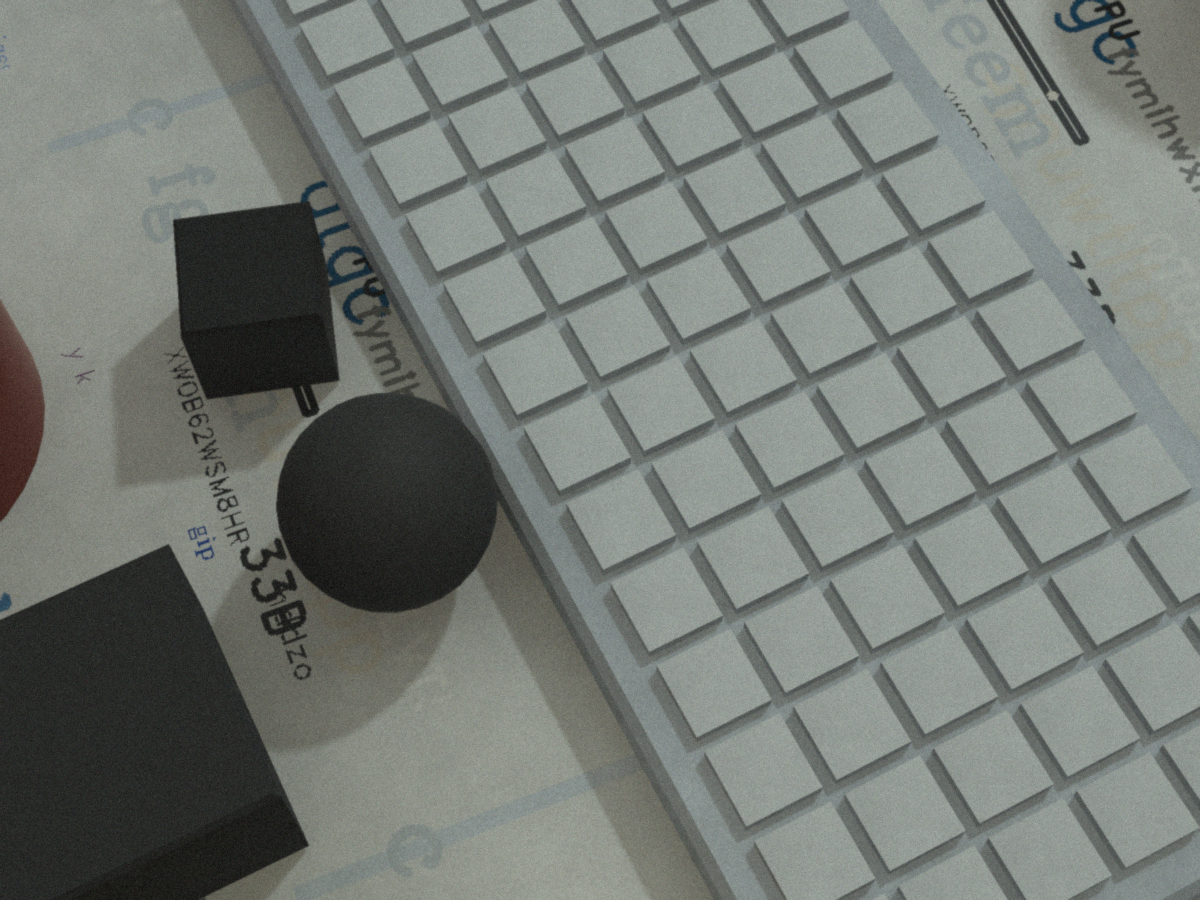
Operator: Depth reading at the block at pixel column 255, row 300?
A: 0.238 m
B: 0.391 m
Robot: B
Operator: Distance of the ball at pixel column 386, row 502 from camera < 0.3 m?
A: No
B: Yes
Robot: A
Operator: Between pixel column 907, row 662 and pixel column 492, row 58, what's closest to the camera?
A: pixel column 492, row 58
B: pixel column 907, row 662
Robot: B
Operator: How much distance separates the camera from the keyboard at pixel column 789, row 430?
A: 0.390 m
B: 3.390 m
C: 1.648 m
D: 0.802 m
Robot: A
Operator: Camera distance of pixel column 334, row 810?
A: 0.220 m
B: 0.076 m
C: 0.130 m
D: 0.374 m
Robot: D
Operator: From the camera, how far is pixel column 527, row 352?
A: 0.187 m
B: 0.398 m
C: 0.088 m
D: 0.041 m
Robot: B
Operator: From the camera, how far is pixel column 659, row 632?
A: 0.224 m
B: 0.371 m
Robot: B
